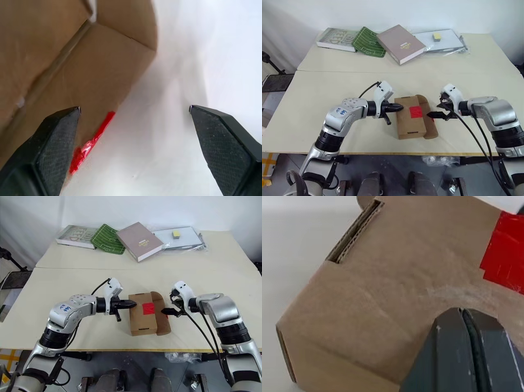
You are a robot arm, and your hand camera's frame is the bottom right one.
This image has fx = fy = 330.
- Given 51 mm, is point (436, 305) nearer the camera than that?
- No
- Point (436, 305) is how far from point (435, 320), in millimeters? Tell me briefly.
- Somewhere around 14 mm.
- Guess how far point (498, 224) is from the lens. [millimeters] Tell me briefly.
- I'd estimate 128 mm.
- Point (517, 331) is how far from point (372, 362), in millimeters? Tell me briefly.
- ~48 mm
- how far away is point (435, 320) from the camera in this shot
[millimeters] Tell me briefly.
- Depth: 90 mm.
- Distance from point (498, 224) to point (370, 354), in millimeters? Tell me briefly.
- About 76 mm, straight-line.
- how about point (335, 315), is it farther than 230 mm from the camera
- No
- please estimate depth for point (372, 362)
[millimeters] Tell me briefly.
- Looks like 91 mm.
